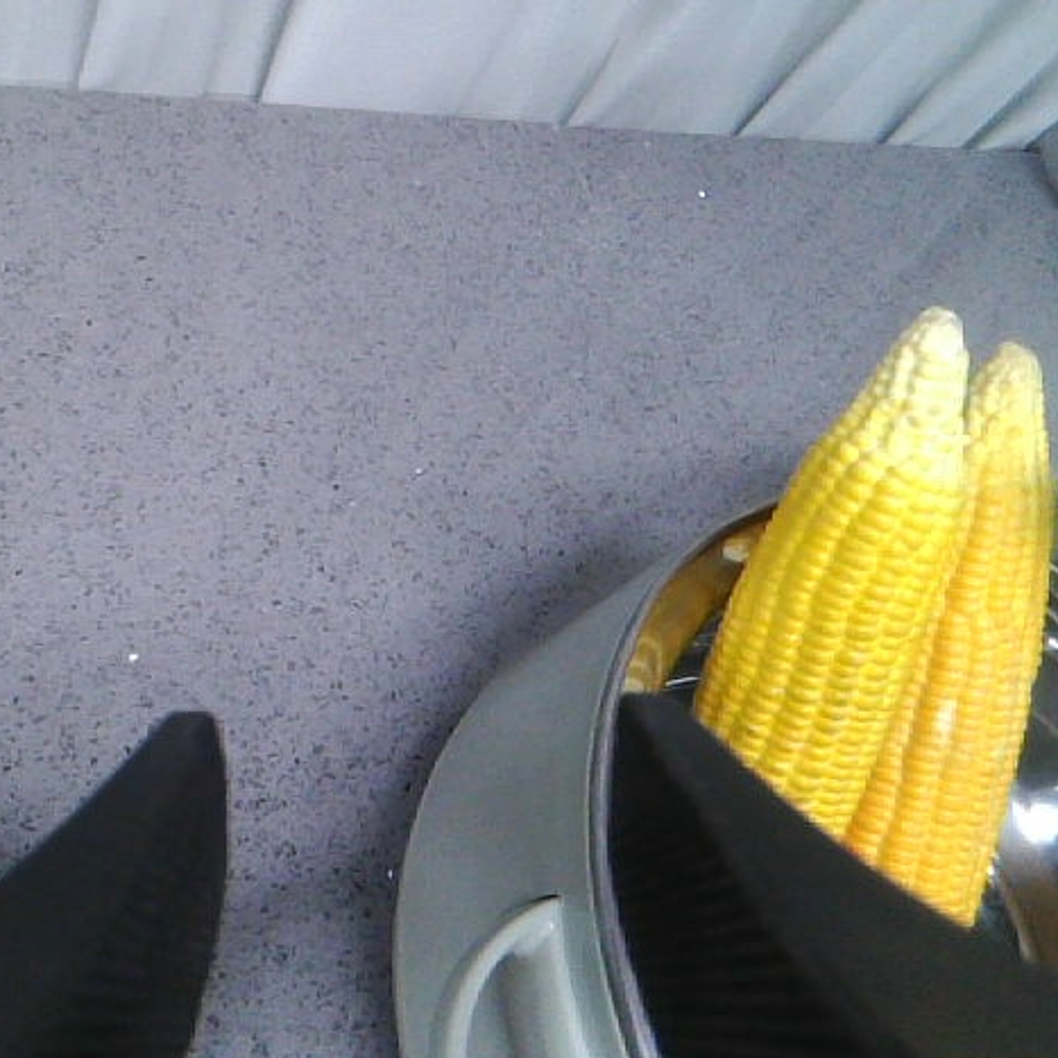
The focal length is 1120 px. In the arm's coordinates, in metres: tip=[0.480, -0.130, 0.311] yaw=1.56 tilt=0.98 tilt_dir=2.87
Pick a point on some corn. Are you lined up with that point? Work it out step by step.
Corn: at (828, 628)
Where the gripper would land if it went straight down: (67, 1035)
Gap right in the picture ≈ 0.138 m
Gap up in the picture ≈ 0.076 m
Picture right, in the arm's axes = (cos(yaw), sin(yaw)) = (cos(1.56), sin(1.56)) = (0.011, 1.000)
Picture up, in the arm's axes = (-sin(yaw), cos(yaw)) = (-1.000, 0.011)
Move = gap right × picture right + gap up × picture up = 0.138 × (0.011, 1.000) + 0.076 × (-1.000, 0.011) = (-0.074, 0.139) m
Goal = tip + move = (0.480, -0.130) + (-0.074, 0.139) = (0.406, 0.009) m
Distance to move = √((-0.074)² + 0.139²) = 0.157 m
Lined up (within 0.02 m)? 0.157 ≥ 0.02, so no
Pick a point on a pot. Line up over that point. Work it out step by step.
Pot: at (515, 973)
Where the gripper would land if it went straight down: (67, 1035)
Gap right in the picture ≈ 0.076 m
Gap up in the picture ≈ 0.004 m
Picture right, in the arm's axes = (cos(yaw), sin(yaw)) = (cos(1.56), sin(1.56)) = (0.011, 1.000)
Picture up, in the arm's axes = (-sin(yaw), cos(yaw)) = (-1.000, 0.011)
Move = gap right × picture right + gap up × picture up = 0.076 × (0.011, 1.000) + 0.004 × (-1.000, 0.011) = (-0.003, 0.076) m
Goal = tip + move = (0.480, -0.130) + (-0.003, 0.076) = (0.477, -0.054) m
Distance to move = √((-0.003)² + 0.076²) = 0.076 m
Lined up before moving (within 0.02 m)? 0.076 ≥ 0.02, so no
